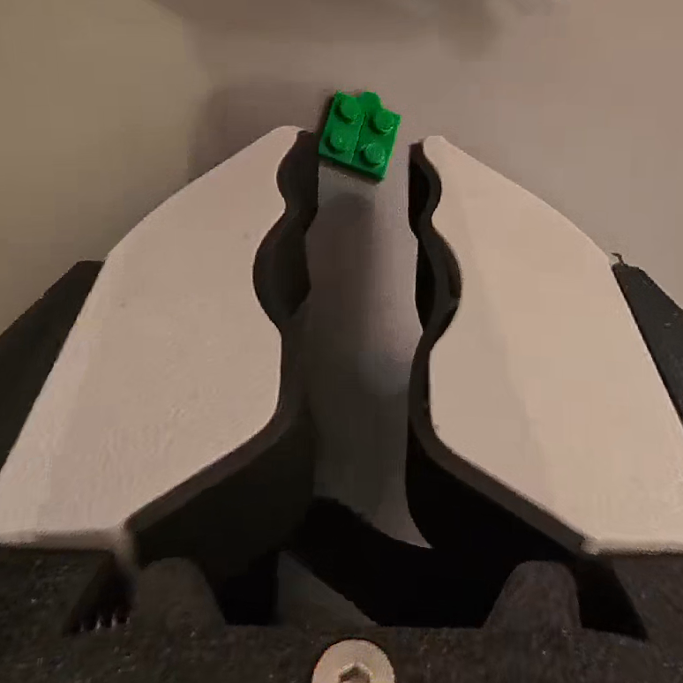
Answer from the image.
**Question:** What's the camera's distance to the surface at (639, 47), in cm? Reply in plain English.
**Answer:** The surface at (639, 47) sits 17.7 centimeters from the camera.

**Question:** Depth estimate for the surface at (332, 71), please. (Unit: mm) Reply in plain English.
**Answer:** The camera is separated from the surface at (332, 71) by 155 millimeters.

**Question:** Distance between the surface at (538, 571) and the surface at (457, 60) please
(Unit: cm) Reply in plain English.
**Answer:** The estimated distance from the surface at (457, 60) to the surface at (538, 571) is 13.3 centimeters.

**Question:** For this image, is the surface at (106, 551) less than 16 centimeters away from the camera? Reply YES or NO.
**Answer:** YES

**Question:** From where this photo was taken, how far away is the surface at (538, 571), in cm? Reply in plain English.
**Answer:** In this image, the depth of the surface at (538, 571) is roughly 6.4 centimeters.

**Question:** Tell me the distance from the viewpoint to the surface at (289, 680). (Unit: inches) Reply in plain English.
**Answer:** The surface at (289, 680) sits 2.2 inches from the camera.

